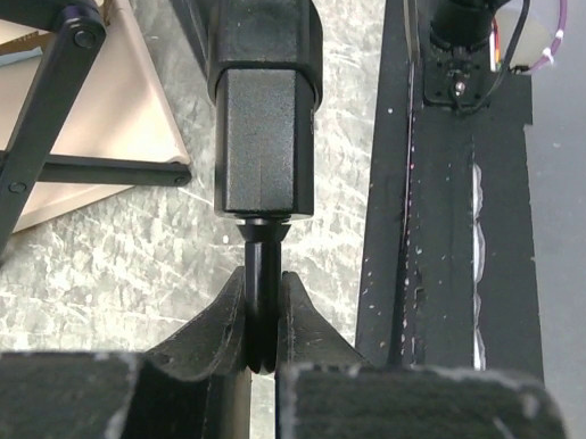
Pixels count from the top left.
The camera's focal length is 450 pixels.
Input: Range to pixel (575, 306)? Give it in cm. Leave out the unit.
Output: 38.6
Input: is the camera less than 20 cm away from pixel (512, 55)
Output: Nope
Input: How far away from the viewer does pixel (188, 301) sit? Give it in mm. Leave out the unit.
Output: 417
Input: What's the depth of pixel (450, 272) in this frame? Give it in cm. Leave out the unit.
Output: 40.8
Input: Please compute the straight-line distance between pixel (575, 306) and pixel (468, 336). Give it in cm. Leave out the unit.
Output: 9.8
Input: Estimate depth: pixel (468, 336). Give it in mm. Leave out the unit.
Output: 383
